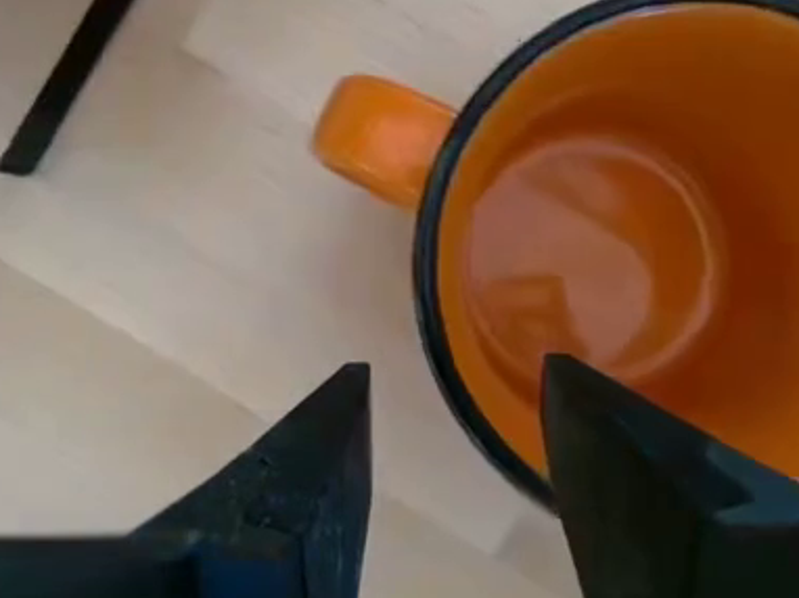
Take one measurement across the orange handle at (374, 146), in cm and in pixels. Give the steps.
Real size ≈ 2.3 cm
Edge pixels: (360, 182), (400, 86)
Size in the image = √((400 - 360)² + (182 - 86)²) = 104 px
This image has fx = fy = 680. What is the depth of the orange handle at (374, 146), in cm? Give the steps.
Depth = focal length · real size / size in the image = 680 · 2.3 / 104 = 15.0 cm
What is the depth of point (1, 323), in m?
0.235
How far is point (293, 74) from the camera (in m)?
0.227
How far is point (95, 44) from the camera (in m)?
0.229
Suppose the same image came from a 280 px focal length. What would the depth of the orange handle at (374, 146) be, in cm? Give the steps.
Depth = focal length · real size / size in the image = 280 · 2.3 / 104 = 6.2 cm
